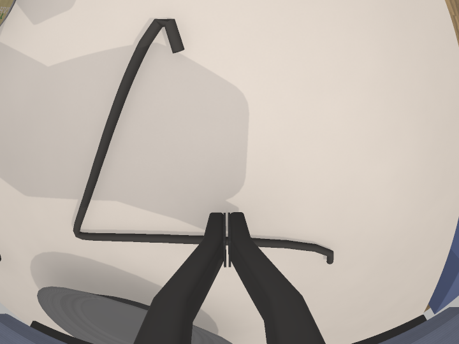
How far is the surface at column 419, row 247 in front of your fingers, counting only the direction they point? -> 0.006 meters
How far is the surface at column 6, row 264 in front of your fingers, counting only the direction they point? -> 0.005 meters
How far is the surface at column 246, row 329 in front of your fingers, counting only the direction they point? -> 0.008 meters
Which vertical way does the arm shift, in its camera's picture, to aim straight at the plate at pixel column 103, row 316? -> Down
